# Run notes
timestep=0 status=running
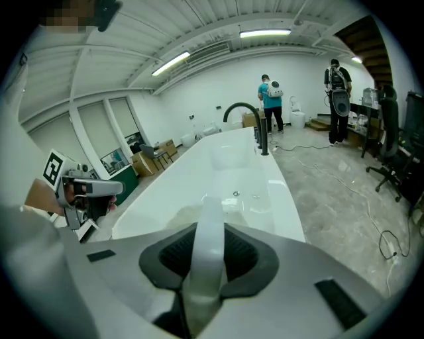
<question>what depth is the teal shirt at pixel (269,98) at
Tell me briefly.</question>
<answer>Roughly 1.830 m.</answer>
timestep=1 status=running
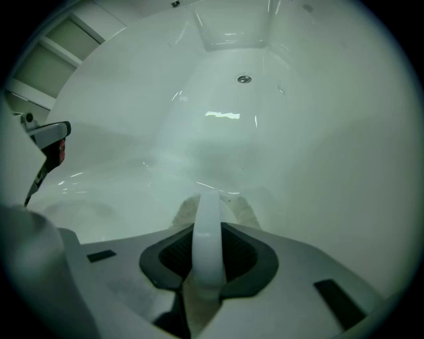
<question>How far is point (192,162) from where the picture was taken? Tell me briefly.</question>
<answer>0.342 m.</answer>
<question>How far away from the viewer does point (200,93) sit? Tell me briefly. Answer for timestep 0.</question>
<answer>It's about 2.864 m away.</answer>
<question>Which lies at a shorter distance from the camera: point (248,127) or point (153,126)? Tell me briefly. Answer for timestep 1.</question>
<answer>That would be point (248,127).</answer>
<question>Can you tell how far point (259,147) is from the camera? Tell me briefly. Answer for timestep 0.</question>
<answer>I'd estimate 0.573 m.</answer>
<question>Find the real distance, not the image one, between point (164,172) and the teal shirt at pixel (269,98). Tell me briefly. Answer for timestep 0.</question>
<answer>I'd say 2.679 m.</answer>
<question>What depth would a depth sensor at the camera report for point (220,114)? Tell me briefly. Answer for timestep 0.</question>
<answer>It's roughly 3.184 m from the lens.</answer>
